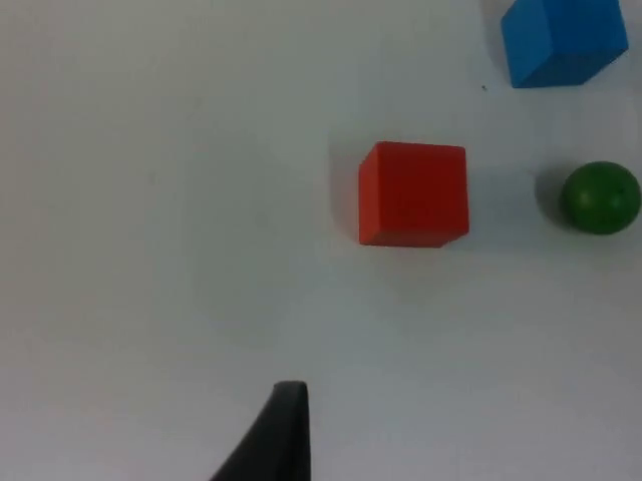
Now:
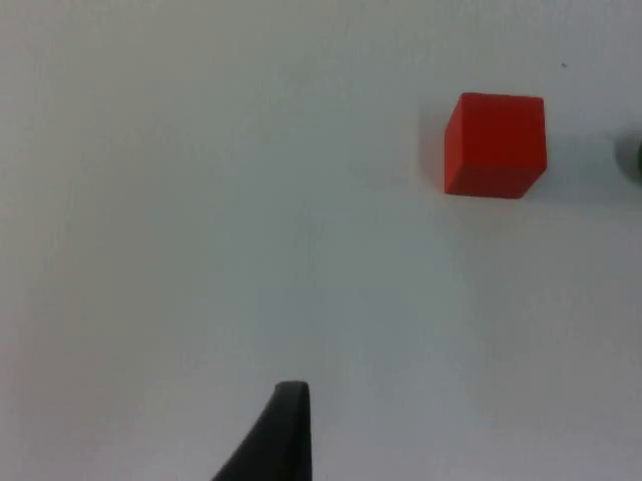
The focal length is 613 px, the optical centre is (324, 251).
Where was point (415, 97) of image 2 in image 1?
[327, 131]
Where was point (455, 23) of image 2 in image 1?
[369, 41]
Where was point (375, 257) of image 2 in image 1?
[287, 321]
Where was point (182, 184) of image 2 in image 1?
[55, 246]
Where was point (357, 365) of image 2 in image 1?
hidden
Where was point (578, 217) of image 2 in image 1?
[499, 265]
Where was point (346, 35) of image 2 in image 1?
[246, 55]
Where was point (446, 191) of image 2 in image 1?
[362, 242]
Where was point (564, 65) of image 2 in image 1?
[485, 90]
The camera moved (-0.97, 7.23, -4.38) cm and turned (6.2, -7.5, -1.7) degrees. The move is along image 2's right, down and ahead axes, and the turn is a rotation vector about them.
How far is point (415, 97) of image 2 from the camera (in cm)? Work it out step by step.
Same point in image 1: (327, 131)
Lens distortion: small
Without the rotation = (327, 131) rotated by (-6.2, 7.5, 1.7) degrees = (410, 199)
Disparity in y = 199 - 97 = 102 px
Pixels from centre = 199 - 251 = -52 px
Depth = (focal length × move down - pixels from centre × move ahead) / disparity = (613 × 7.23 - (-52) × (-4.38)) / 102 = (4431.99 - 227.76) / 102 = 4204.23 / 102 = 41.2 cm
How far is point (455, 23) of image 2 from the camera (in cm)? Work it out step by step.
Same point in image 1: (369, 41)
Lens distortion: small
Without the rotation = (369, 41) rotated by (-6.2, 7.5, 1.7) degrees = (454, 112)
Disparity in y = 112 - 23 = 89 px
Pixels from centre = 112 - 251 = -139 px
Depth = (focal length × move down - pixels from centre × move ahead) / disparity = (613 × 7.23 - (-139) × (-4.38)) / 89 = (4431.99 - 608.82) / 89 = 3823.17 / 89 = 43.0 cm
